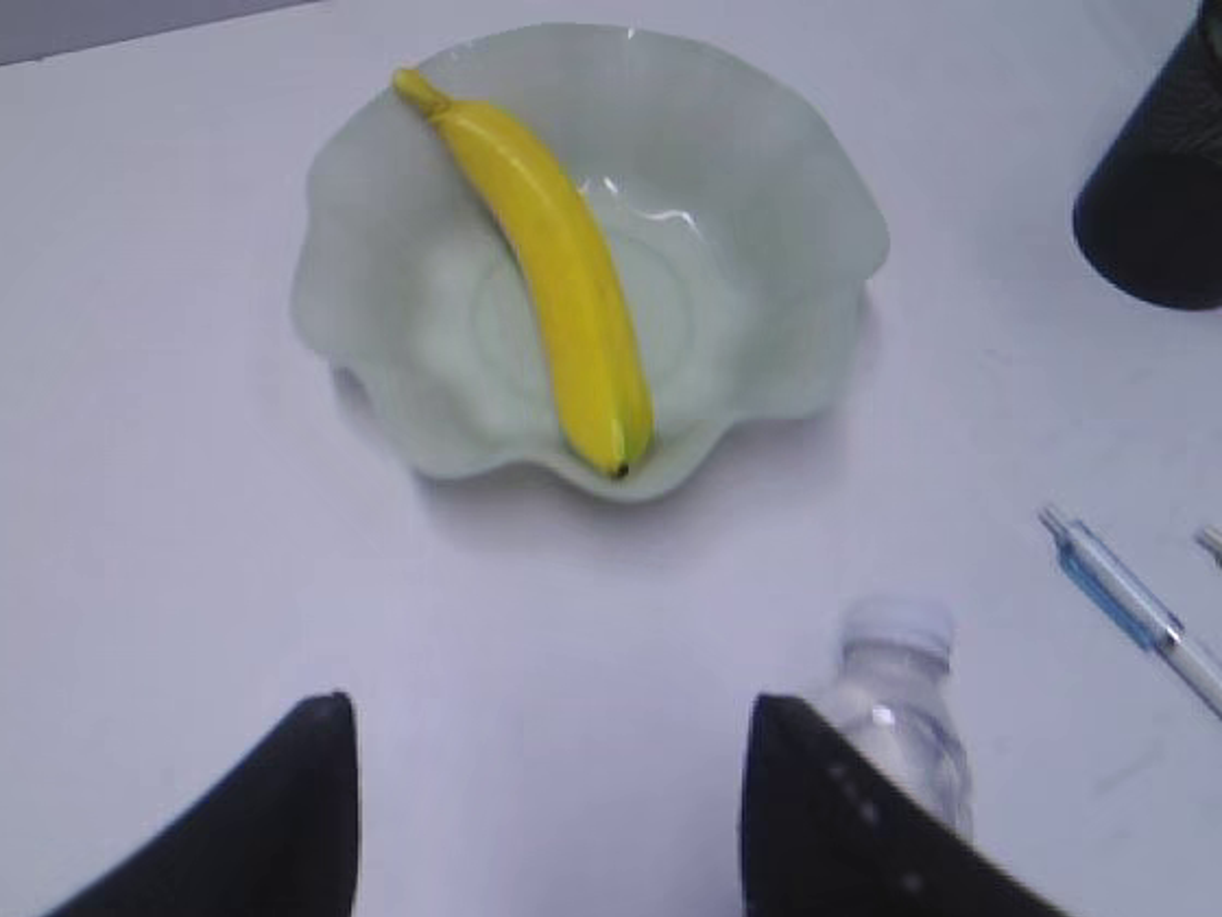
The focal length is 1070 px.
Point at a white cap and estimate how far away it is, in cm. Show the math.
Location: (913, 623)
Endpoints: (844, 619), (952, 633)
Apparent size = √((952 - 844)² + (633 - 619)²) = 109 px
Real size ≈ 3.6 cm
Distance = focal length × real size / apparent size = 1070 × 3.6 / 109 = 35.3 cm
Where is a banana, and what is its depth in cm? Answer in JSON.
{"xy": [546, 219], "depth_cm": 40.3}
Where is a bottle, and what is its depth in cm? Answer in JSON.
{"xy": [1146, 217], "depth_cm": 40.9}
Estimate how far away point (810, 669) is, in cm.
36.9
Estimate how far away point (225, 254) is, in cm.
44.9
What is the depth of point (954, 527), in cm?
39.1
